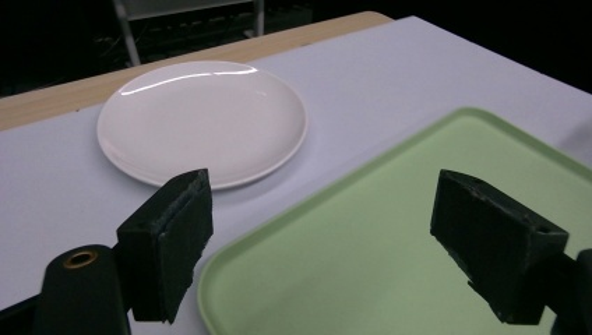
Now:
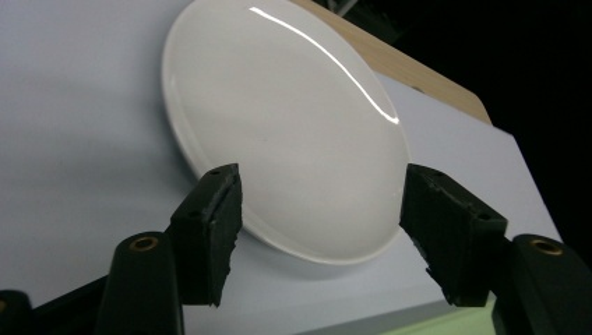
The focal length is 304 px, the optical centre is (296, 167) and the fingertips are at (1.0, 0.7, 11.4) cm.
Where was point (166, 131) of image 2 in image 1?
[122, 174]
